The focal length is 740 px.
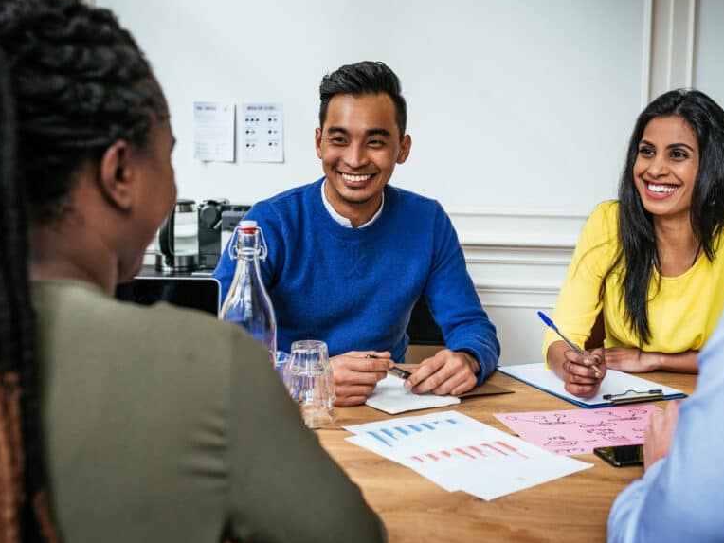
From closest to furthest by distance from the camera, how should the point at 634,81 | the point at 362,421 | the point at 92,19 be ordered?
the point at 92,19, the point at 362,421, the point at 634,81

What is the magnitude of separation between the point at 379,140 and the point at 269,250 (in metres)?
0.41

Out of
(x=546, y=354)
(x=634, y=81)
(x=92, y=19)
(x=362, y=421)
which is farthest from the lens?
(x=634, y=81)

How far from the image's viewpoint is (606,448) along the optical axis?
1151 millimetres

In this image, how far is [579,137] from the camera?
297 cm

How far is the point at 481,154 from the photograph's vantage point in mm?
3010

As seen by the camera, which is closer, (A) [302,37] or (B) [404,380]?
(B) [404,380]

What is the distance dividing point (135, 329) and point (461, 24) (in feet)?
8.59

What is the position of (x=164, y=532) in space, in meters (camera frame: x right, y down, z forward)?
(-0.17, 0.22, 0.63)

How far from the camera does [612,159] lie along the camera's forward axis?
298 centimetres

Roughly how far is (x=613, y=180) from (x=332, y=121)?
59.9 inches

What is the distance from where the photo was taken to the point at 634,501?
86 centimetres

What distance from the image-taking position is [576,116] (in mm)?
2963

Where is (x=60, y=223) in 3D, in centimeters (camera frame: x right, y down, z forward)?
(-27, -4, 68)

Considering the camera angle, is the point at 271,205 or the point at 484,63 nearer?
the point at 271,205

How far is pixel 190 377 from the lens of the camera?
2.04 feet

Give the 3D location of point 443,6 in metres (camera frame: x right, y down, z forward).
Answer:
(0.33, -1.07, 2.94)

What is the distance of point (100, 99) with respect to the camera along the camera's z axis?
0.68 meters

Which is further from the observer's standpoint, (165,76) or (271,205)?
(165,76)

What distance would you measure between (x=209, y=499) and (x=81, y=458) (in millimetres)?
110

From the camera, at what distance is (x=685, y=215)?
2.04 m

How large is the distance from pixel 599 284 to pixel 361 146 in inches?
30.1

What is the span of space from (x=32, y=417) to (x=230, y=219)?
212 centimetres
